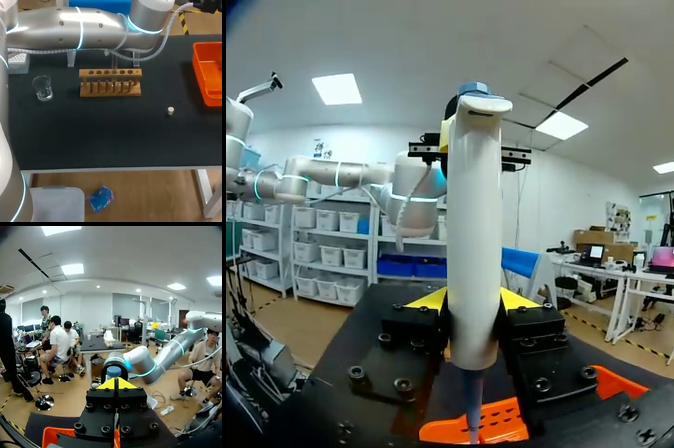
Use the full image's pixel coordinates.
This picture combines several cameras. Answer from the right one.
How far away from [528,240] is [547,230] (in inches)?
16.61

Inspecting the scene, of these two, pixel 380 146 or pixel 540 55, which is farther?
pixel 380 146

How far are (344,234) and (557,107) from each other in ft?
9.709

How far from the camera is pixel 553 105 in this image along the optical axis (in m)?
1.812

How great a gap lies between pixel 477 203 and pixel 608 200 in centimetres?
495.9

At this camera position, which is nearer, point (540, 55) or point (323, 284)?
point (540, 55)

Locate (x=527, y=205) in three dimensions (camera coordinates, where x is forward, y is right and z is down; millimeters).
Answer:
(3015, 1259, -295)

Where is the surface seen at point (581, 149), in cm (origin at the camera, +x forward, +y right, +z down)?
(271.5, 228.9, -133.4)

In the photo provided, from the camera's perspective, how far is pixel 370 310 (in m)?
0.652

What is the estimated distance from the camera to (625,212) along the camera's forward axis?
3.505 meters

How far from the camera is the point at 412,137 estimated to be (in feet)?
9.007

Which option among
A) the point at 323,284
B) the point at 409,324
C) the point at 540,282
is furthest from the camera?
the point at 323,284

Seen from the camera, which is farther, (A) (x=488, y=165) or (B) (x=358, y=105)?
(B) (x=358, y=105)

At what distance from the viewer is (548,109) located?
76.01 inches

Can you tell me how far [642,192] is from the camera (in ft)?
12.593

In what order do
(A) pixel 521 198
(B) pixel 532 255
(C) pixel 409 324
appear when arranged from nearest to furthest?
(C) pixel 409 324 → (B) pixel 532 255 → (A) pixel 521 198

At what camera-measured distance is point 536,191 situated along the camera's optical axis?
120.38 inches

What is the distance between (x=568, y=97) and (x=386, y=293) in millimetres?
2499

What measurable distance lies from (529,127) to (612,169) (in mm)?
2641

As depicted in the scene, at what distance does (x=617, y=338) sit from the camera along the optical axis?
1.132 metres

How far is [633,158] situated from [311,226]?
540.4 centimetres

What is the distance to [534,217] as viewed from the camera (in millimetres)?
3027

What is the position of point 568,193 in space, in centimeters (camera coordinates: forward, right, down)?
(319.5, 222.4, -57.0)
